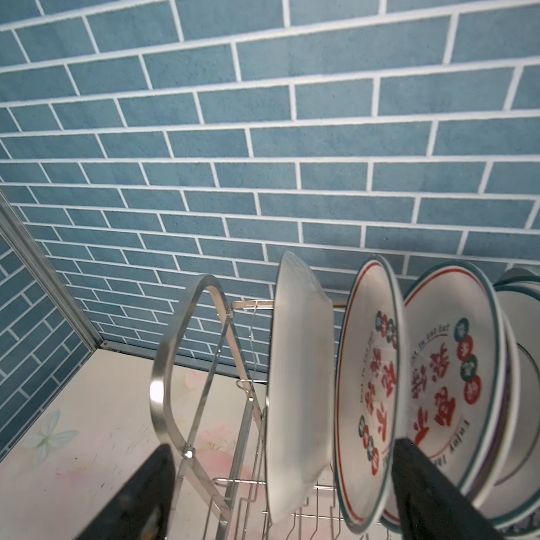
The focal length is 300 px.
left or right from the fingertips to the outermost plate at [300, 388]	right
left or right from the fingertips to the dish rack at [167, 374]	left
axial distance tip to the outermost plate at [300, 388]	8.6 centimetres
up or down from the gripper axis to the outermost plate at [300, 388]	down
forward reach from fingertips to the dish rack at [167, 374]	13.0 centimetres
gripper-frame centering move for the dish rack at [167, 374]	left 9.2 centimetres; down 9.1 centimetres
